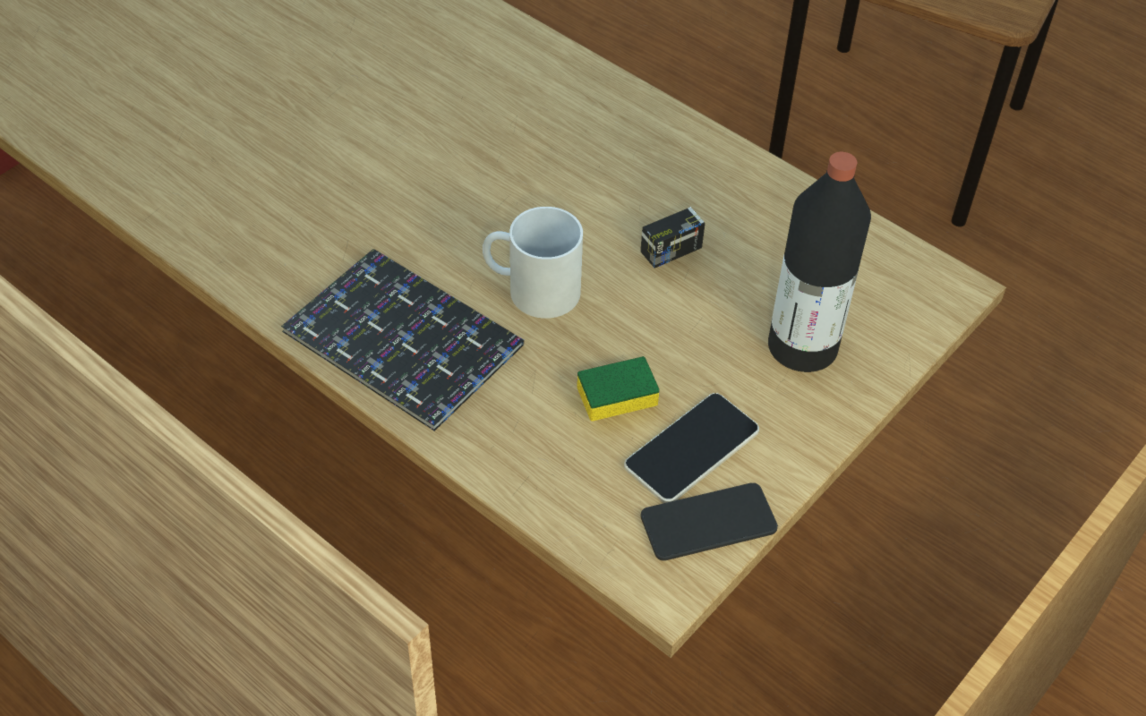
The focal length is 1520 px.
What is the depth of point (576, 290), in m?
1.899
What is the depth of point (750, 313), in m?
1.920
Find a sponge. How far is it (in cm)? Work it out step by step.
Position in the image: (618, 388)
Edge pixels: (581, 397), (655, 379)
Apparent size = √((655 − 581)² + (397 − 379)²) = 76 px
Physical size ≈ 9.2 cm
Depth = focal length × physical size ÷ apparent size = 1520 × 9.2 ÷ 76 = 184.0 cm
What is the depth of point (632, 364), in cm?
182.2
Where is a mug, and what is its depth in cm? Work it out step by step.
Position in the image: (542, 276)
Edge pixels: (516, 217), (574, 305)
Apparent size = √((574 − 516)² + (305 − 217)²) = 105 px
Physical size ≈ 13.2 cm
Depth = focal length × physical size ÷ apparent size = 1520 × 13.2 ÷ 105 = 191.1 cm
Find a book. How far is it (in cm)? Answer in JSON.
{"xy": [403, 338], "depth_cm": 186.7}
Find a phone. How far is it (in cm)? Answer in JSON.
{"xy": [691, 447], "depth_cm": 177.4}
